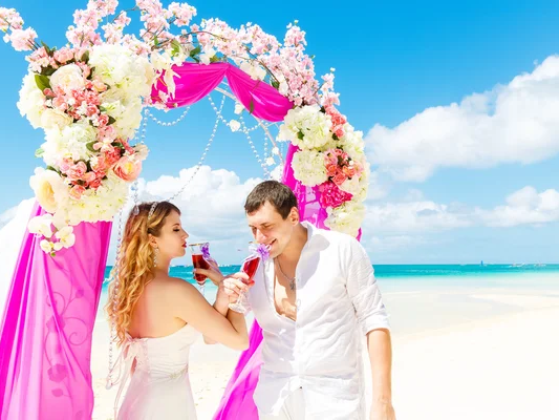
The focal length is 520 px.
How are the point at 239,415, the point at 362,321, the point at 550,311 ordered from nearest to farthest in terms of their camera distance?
1. the point at 362,321
2. the point at 239,415
3. the point at 550,311

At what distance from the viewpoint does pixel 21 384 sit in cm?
270

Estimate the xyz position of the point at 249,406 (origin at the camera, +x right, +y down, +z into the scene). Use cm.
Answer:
(-23, 147, 387)

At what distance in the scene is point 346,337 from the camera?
8.40 feet

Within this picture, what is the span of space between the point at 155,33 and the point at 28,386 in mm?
2229

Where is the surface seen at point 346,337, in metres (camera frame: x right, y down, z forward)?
(0.33, 0.63, 2.56)

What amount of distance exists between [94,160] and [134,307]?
0.83 meters

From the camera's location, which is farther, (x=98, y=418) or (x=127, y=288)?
(x=98, y=418)

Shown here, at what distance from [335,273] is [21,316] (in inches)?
67.5

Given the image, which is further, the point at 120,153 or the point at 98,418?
the point at 98,418

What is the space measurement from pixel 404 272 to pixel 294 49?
4506 centimetres

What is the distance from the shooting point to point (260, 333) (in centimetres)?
415

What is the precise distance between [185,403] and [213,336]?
1.60 ft

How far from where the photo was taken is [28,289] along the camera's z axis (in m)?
2.81

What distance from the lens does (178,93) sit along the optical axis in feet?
12.2

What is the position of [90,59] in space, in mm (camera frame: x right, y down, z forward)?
(-1037, -827, 2835)

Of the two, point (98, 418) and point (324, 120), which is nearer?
point (324, 120)

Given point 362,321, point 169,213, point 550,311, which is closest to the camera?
point 362,321

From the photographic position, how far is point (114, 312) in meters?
2.86

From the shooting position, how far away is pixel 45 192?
2.67 meters

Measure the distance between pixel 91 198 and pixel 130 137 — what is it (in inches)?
17.4

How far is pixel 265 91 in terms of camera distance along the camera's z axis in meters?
4.36

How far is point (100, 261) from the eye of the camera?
2.97 meters
